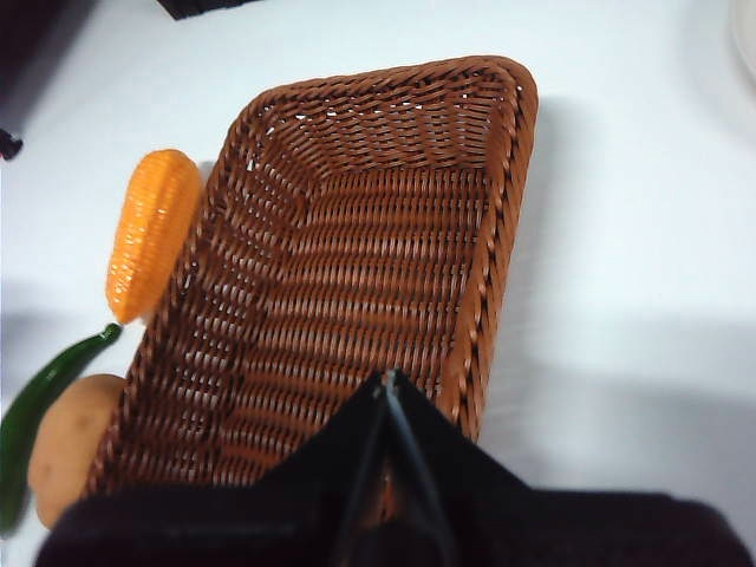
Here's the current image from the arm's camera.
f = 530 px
Under 40 centimetres from my fingertips to the basket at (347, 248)?
A) Yes
B) No
A
To get my fingers lined up with the corn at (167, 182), which way and how far do I move sideways?
A) left 15.4 centimetres
B) right 15.4 centimetres
A
How far is the corn beyond where the jaws currently end, along the gripper axis?
A) 26.9 centimetres
B) 56.6 centimetres
A
Is the gap between the fingertips and the dark green cucumber smaller than 70 centimetres?
A) Yes
B) No
A
